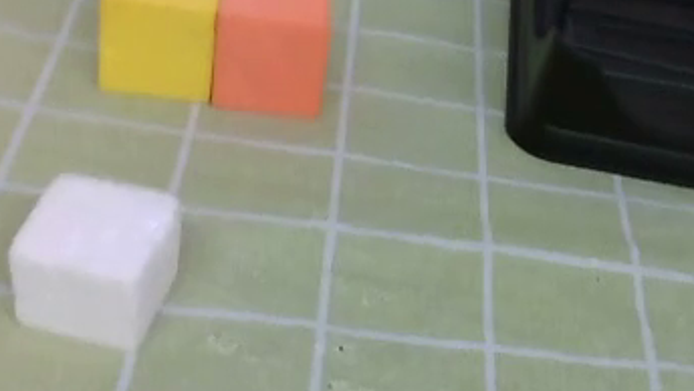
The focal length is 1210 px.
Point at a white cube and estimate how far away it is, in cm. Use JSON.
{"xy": [95, 261], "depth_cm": 31.4}
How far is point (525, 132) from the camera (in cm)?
43.3
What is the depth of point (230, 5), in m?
0.398
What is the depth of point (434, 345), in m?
0.353
